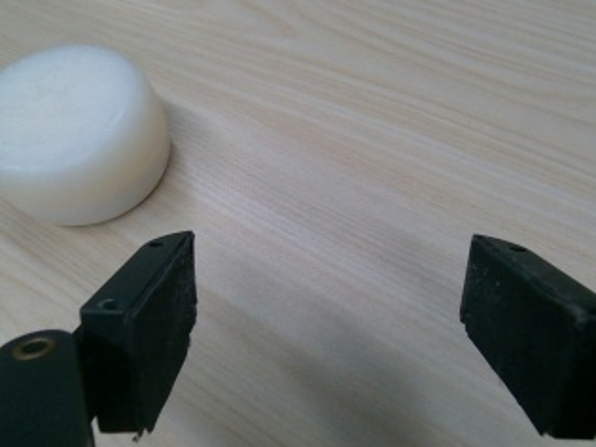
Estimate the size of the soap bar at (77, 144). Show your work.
Physical size ≈ 6.8 cm
Edge pixels: (9, 64), (131, 207)
Apparent size = sqrt((131 - 9)^2 + (207 - 64)^2) = 188 px
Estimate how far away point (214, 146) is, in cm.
17.1
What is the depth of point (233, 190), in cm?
16.0
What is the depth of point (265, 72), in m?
0.191
